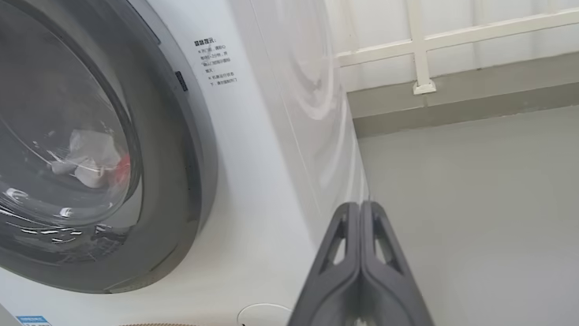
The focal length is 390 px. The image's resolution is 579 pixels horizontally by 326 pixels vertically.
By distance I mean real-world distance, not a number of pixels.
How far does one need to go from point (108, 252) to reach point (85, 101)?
0.824ft

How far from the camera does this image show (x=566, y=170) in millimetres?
821

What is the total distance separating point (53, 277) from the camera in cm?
58.8

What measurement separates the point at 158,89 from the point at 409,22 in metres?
1.068

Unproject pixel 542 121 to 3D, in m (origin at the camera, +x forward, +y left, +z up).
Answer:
(1.042, -0.734, 0.125)

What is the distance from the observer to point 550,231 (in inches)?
26.94

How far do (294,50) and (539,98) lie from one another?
0.927 metres

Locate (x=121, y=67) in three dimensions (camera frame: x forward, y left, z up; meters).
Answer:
(0.389, 0.155, 0.089)

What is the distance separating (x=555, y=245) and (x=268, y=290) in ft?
1.751

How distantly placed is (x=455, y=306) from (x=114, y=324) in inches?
22.99

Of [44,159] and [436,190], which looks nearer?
[44,159]

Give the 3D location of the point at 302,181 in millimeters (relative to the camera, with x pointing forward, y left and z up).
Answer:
(486, -16, -24)

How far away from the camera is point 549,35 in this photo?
4.047ft

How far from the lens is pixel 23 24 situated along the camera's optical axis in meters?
0.458

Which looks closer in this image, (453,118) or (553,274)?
(553,274)

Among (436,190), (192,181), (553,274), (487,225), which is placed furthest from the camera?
(436,190)

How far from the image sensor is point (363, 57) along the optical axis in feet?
4.434

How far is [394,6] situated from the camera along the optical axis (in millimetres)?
1270

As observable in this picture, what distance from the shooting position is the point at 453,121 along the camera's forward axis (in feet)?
3.890

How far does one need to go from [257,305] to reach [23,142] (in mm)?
446

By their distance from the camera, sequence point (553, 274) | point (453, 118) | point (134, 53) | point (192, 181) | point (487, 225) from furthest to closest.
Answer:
point (453, 118), point (487, 225), point (553, 274), point (192, 181), point (134, 53)

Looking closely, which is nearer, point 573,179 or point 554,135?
point 573,179

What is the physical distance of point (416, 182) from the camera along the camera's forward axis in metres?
0.978
